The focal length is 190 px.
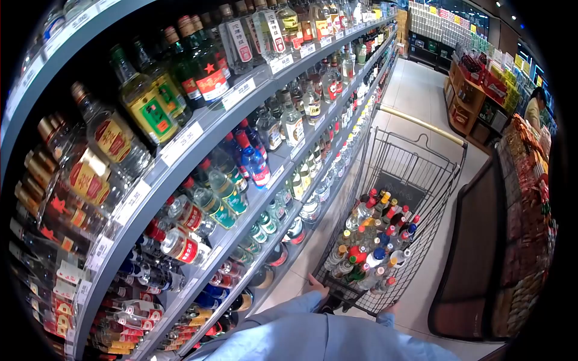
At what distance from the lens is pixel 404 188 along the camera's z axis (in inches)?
29.65

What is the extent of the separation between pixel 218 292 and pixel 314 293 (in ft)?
1.608

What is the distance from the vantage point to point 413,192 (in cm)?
104.5

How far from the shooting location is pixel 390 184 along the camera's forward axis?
0.785m

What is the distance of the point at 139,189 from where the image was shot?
0.920 feet

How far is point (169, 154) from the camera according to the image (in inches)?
12.30

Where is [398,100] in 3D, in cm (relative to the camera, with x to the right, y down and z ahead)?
(157.1, -103.4, 191.7)

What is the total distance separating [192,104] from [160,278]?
1.691 feet

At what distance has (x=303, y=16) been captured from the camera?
1.711 feet

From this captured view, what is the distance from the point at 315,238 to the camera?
4.352 feet

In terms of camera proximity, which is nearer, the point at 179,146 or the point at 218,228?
the point at 179,146

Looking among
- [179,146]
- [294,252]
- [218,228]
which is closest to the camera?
[179,146]

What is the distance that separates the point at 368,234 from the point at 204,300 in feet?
2.714

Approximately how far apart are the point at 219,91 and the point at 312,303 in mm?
630

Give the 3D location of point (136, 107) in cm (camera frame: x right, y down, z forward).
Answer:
(-26.8, -13.4, 25.2)

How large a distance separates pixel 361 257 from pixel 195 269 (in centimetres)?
65.9

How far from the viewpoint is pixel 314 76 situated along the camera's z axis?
0.808 metres

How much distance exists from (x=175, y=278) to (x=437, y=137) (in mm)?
2523

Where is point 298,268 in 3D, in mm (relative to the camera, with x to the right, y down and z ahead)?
(144, 652, 1230)

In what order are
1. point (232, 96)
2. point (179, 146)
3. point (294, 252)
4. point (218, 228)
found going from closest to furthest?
point (179, 146) → point (232, 96) → point (218, 228) → point (294, 252)

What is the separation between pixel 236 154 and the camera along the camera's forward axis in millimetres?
604

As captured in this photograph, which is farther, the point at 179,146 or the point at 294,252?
the point at 294,252
